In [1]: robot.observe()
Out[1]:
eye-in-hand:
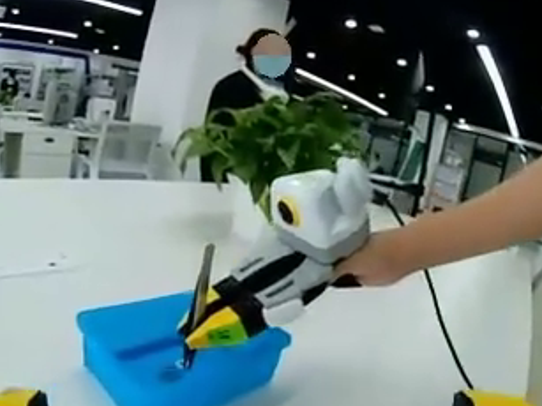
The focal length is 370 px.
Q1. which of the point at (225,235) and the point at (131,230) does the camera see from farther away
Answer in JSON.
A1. {"answer": "point at (225,235)"}

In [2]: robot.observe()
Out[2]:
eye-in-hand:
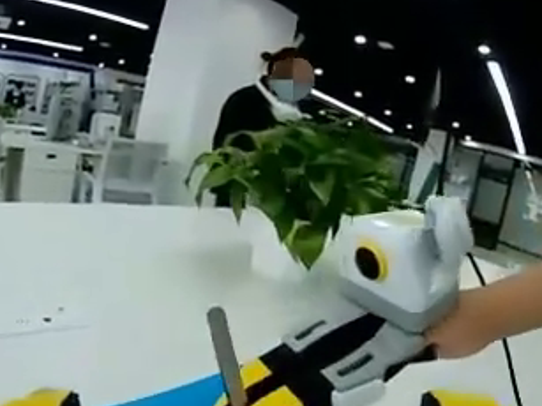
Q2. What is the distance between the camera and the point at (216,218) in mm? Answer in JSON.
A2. {"answer_mm": 1150}

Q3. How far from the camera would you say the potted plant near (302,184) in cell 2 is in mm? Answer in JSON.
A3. {"answer_mm": 614}

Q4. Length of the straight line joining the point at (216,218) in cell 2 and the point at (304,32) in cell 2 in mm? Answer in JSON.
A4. {"answer_mm": 3742}

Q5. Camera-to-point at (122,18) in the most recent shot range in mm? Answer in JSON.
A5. {"answer_mm": 4487}

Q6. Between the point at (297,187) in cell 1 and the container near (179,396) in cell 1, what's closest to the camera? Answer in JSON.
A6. {"answer": "container near (179,396) in cell 1"}

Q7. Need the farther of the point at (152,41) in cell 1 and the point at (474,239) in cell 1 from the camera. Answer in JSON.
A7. {"answer": "point at (152,41) in cell 1"}

